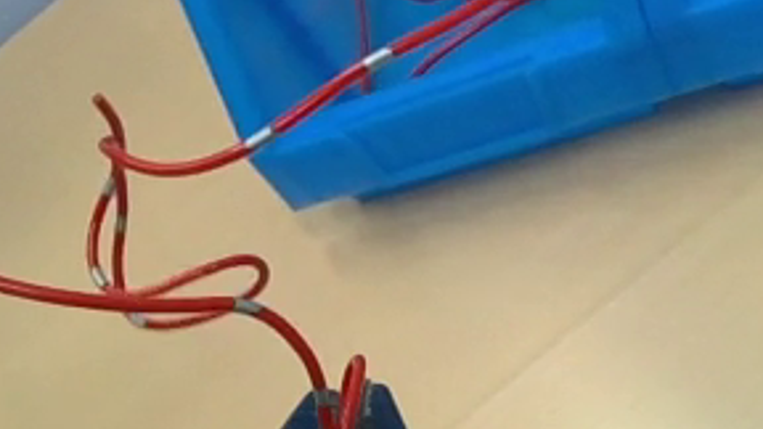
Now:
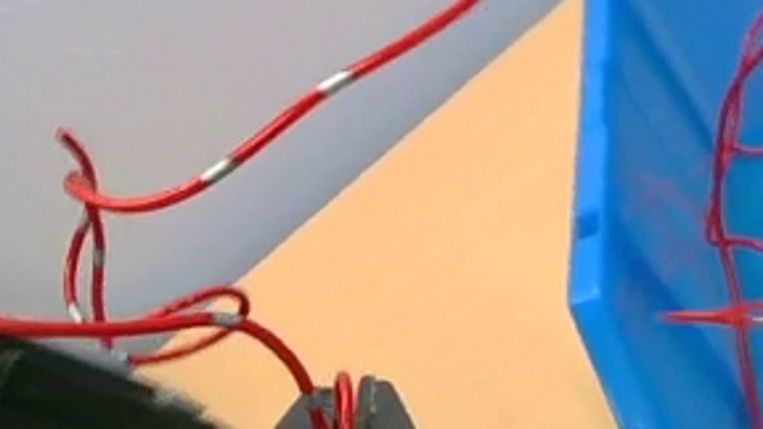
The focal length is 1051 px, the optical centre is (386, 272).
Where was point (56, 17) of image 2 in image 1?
out of view
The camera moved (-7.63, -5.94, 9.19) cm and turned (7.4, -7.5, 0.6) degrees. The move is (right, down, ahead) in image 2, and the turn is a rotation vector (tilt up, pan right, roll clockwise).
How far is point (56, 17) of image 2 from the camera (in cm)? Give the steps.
Same point in image 1: out of view, so can't triangulate
Estimated depth ≈ 61.6 cm
